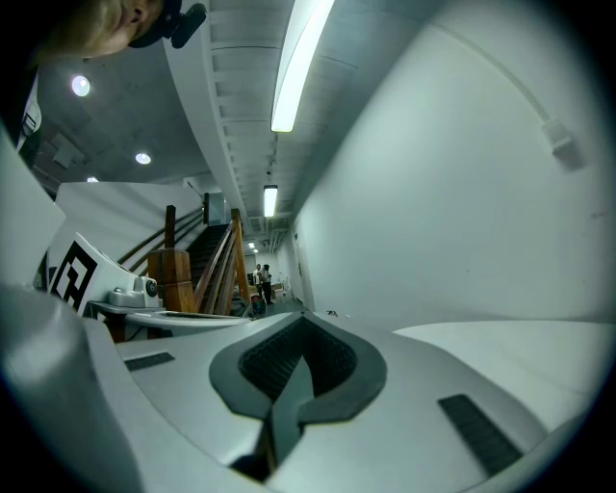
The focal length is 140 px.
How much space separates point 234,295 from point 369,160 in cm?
245.9

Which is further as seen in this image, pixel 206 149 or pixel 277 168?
pixel 277 168

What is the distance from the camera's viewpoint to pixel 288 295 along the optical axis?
4.516 m

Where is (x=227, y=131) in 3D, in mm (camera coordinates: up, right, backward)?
(1164, -818, -1166)

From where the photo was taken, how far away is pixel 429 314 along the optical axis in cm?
62.9

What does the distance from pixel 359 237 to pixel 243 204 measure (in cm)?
257.1

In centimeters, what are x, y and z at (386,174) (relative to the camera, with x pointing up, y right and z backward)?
(44.1, 50.0, -80.4)

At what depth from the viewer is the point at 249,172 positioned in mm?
1940

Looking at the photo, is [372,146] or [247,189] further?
[247,189]

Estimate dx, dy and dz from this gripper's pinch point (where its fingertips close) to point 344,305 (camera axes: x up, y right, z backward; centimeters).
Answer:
(-66.8, 44.0, -150.6)

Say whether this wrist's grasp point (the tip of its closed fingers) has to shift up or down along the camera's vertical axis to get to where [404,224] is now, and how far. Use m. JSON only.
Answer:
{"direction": "up", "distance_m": 0.168}

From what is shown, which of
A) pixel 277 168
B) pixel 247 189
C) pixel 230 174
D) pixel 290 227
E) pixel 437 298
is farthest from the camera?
pixel 290 227

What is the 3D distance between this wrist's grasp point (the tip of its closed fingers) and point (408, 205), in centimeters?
87.3

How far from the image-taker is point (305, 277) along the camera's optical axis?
300.0 cm

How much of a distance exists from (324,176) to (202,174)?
16.627 ft

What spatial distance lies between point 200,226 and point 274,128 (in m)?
4.079

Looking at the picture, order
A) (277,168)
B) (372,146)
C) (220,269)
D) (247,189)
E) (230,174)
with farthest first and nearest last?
(247,189)
(277,168)
(230,174)
(220,269)
(372,146)

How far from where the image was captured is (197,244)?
3.047 m

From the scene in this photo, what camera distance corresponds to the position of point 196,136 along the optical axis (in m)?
0.935

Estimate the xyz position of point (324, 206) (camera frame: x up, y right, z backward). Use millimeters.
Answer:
(459, 213, -1719)

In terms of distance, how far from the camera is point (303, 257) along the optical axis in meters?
2.925

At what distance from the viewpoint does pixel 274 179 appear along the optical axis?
87.99 inches

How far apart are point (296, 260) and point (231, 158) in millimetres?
2512

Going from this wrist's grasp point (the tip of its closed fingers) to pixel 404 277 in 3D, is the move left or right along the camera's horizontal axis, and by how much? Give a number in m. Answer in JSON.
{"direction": "right", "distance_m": 0.615}

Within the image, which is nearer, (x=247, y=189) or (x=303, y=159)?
(x=303, y=159)

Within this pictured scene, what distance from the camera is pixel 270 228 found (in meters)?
3.989

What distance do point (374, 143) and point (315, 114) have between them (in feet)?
2.645
